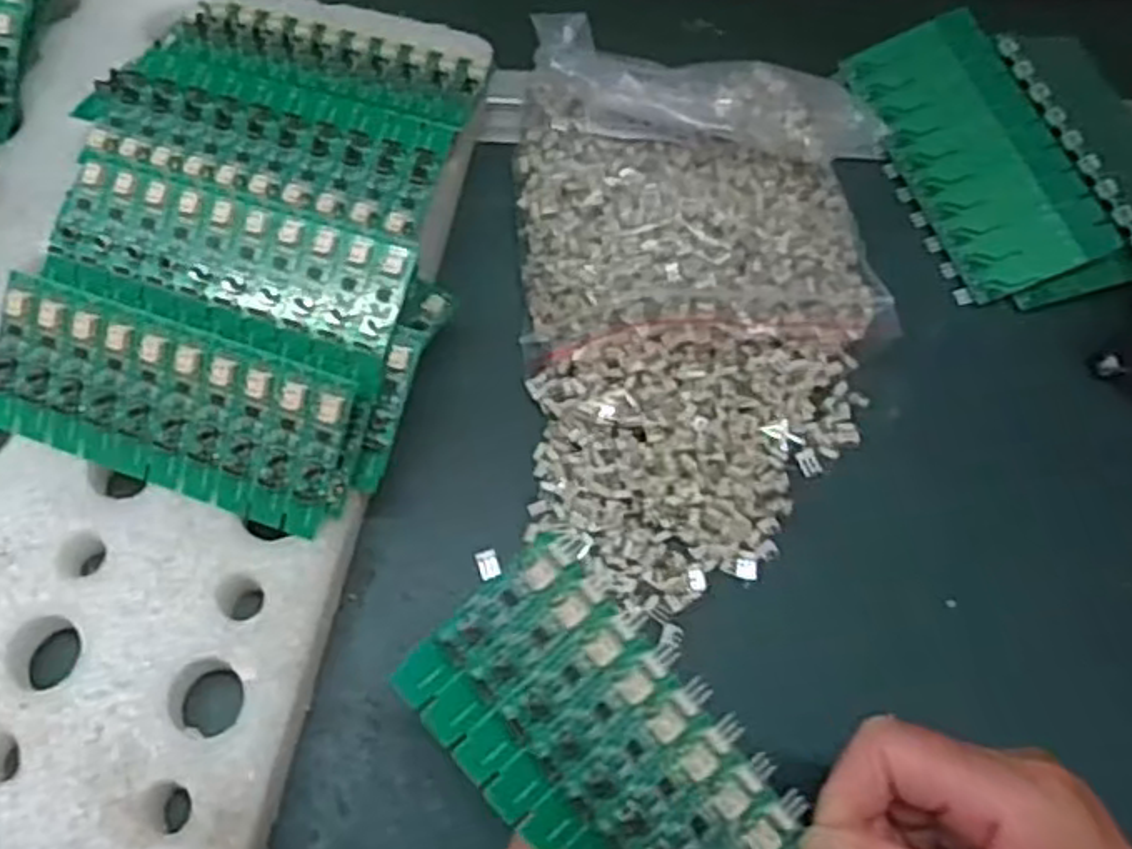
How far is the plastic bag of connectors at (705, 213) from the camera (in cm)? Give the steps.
Opposite edges: (518, 156), (878, 156)
Real size: about 15.5 cm
Apparent size = 878 - 518 = 360 px
Focal length: about 980 px
Depth = focal length * real size / apparent size = 980 * 15.5 / 360 = 42.2 cm
